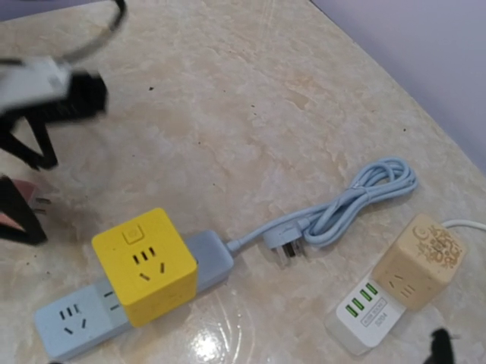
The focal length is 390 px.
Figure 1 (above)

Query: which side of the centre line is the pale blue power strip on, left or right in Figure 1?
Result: left
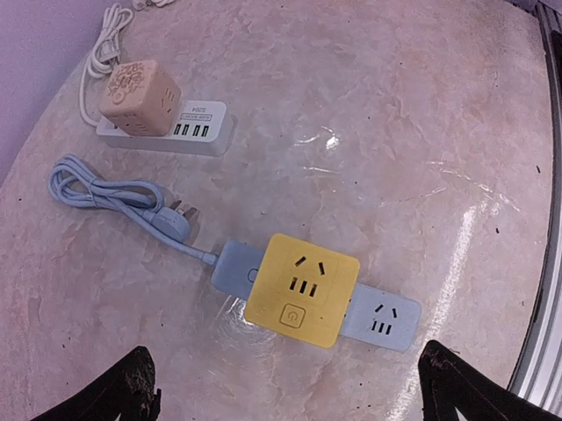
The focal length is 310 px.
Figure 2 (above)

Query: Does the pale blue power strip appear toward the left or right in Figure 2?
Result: right
